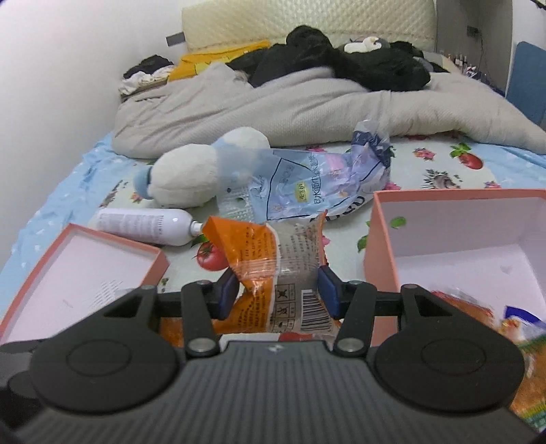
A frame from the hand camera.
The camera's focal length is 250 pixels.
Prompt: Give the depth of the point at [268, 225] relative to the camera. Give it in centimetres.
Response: 14.6 cm

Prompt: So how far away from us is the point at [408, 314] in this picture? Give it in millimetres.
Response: 67 mm

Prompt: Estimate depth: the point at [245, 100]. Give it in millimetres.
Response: 593 mm

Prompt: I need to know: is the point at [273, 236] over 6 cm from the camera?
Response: yes

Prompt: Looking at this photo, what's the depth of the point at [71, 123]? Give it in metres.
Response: 1.058 m

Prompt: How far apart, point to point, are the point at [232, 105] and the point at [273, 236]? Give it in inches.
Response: 21.6 in

